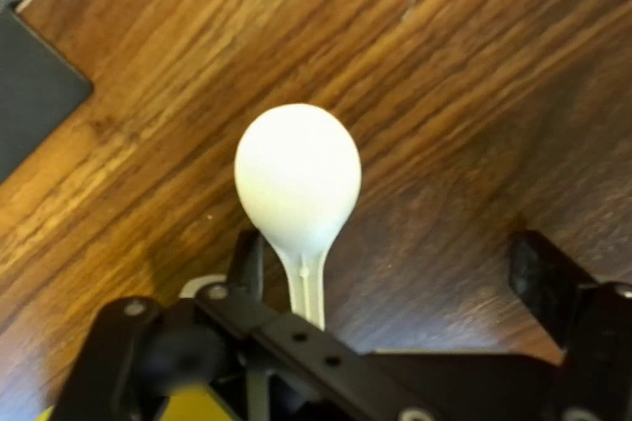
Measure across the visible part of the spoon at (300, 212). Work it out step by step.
Physical size ~ 3.2 cm
Endpoints: (239, 197), (343, 223)
Size in the image = sqrt((343 - 239)**2 + (223 - 197)**2) = 107 px
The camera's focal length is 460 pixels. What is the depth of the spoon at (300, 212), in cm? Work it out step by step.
Distance = focal length * physical size / size in the image = 460 * 3.2 / 107 = 13.8 cm
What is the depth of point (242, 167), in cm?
13.5
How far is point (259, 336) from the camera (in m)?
0.091
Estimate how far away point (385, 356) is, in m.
0.093
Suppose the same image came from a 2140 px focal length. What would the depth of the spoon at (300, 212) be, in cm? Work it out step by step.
Distance = focal length * physical size / size in the image = 2140 * 3.2 / 107 = 64.0 cm
